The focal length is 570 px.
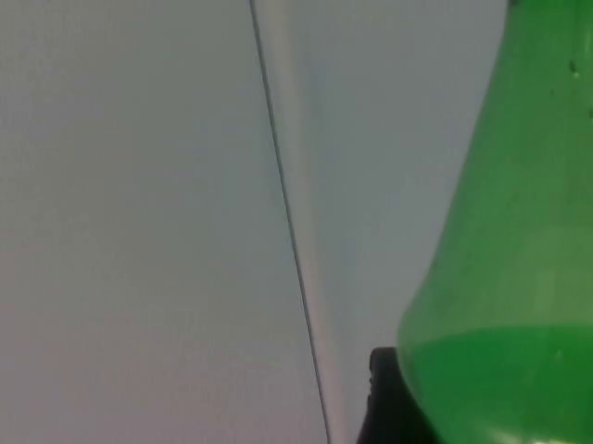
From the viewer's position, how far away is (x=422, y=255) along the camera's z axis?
1.300 feet

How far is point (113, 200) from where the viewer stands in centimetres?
26.8

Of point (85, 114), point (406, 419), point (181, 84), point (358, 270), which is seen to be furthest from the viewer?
point (358, 270)

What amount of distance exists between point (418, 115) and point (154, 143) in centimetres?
17.3

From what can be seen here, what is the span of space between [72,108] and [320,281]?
0.176m

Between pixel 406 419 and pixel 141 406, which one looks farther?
pixel 141 406

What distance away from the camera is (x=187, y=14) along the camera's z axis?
27.0 centimetres

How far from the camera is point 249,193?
0.311 meters

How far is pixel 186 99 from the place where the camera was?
27.8cm

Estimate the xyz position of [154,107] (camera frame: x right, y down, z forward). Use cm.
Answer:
(-6.9, -5.9, 27.0)

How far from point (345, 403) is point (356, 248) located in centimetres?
11.1

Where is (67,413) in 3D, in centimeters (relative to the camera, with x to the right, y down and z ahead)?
(-12.0, 9.4, 29.6)

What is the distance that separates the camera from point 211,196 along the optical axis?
0.974ft

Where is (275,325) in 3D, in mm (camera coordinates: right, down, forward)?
(-15, 56, 341)

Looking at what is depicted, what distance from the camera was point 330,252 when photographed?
355mm

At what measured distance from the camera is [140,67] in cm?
26.2

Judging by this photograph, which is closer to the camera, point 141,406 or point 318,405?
point 141,406

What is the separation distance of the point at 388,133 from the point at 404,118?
0.046 feet

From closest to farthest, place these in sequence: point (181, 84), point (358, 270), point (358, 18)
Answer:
point (181, 84) < point (358, 18) < point (358, 270)

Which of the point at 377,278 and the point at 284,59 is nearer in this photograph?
the point at 284,59

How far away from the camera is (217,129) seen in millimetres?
291

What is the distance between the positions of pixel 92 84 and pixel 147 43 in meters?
0.033

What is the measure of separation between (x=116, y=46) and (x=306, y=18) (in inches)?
4.18
